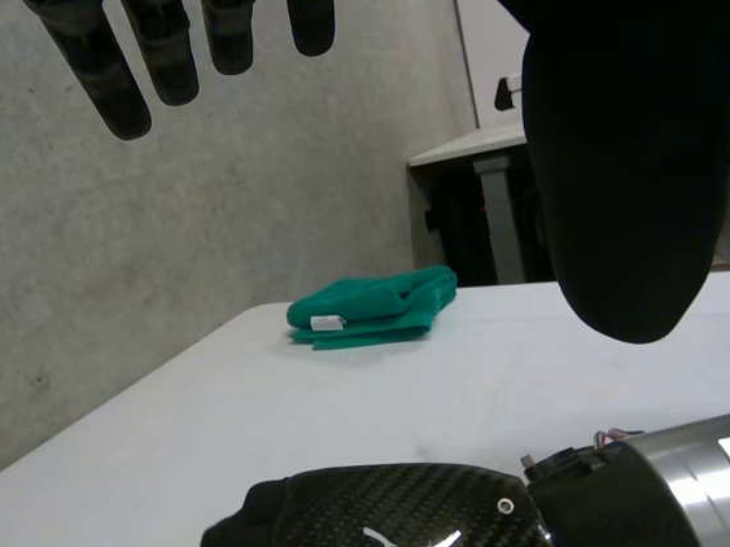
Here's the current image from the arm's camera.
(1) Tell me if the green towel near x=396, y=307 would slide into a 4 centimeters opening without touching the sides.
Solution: No.
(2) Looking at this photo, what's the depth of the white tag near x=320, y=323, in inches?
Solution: 28.0 inches.
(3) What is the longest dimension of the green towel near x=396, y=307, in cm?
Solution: 24.4 centimeters.
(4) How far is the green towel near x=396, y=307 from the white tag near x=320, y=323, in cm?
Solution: 11.4 centimeters.
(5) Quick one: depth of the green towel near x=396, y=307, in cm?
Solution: 66.1 centimeters.
